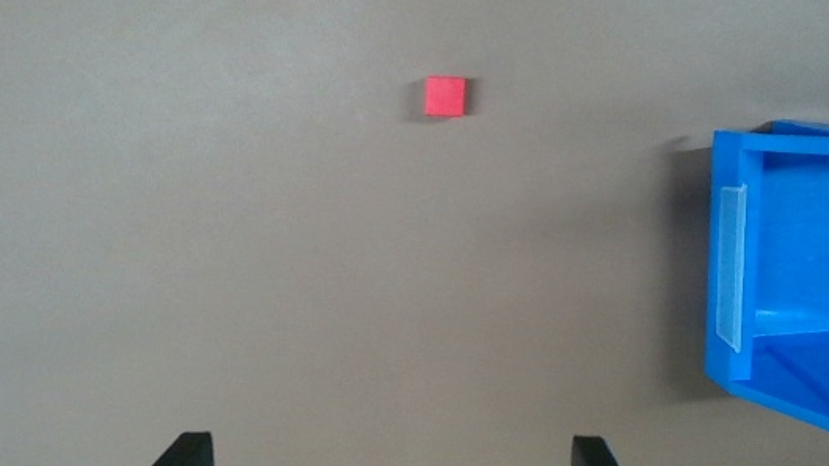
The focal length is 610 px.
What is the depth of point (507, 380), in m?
0.630
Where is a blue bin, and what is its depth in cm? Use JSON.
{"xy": [817, 316], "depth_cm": 59.8}
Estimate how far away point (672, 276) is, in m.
0.593
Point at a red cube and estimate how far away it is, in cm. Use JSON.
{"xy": [443, 90], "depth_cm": 54.7}
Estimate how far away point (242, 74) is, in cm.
56.1
